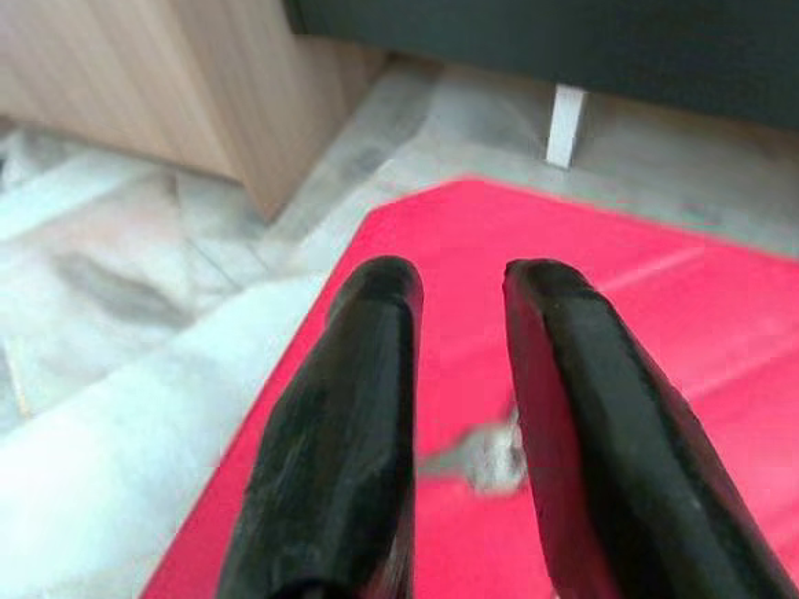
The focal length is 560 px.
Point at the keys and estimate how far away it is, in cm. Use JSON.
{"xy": [483, 458], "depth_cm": 18.1}
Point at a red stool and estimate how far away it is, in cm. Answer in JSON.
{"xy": [770, 353], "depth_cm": 21.4}
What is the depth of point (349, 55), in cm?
87.9
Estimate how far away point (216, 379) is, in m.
0.684
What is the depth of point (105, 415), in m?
0.664
